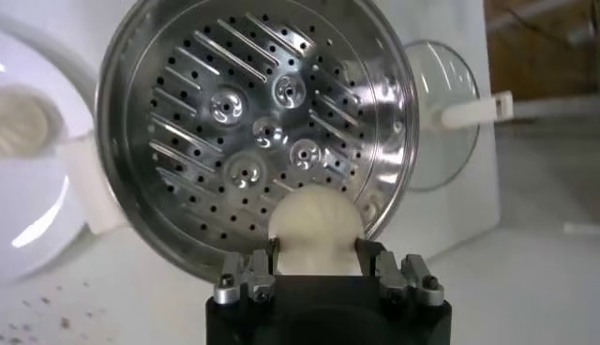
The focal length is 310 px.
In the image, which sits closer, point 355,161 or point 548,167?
point 355,161

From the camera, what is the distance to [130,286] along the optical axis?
0.456 metres

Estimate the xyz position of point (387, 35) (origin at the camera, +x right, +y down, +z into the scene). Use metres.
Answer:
(0.084, -0.140, 0.308)

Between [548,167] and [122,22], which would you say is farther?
[548,167]

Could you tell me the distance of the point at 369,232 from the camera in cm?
33.2

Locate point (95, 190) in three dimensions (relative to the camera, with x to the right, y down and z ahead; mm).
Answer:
(-176, 12, 260)

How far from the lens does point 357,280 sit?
16.4cm

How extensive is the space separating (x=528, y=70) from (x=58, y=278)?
7.762 ft

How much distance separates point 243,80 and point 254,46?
0.038m

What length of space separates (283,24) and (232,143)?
0.141 m

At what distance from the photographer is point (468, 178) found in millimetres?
684

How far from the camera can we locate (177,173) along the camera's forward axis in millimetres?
328

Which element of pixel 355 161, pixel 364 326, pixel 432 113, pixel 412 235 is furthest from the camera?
pixel 412 235

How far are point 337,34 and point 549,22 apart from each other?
1695 mm

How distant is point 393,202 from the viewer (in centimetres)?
33.8

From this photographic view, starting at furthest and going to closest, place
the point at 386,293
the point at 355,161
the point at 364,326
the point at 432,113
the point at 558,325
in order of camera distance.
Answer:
the point at 432,113 → the point at 558,325 → the point at 355,161 → the point at 386,293 → the point at 364,326

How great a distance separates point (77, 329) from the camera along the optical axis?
1.434 feet

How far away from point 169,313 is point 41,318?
0.160 m

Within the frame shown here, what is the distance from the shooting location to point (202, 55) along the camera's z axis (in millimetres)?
315

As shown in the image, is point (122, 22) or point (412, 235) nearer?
point (122, 22)

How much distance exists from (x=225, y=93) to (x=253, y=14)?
0.285ft

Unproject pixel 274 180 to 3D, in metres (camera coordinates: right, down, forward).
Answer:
(-0.034, 0.005, 0.363)

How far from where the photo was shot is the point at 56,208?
400 mm
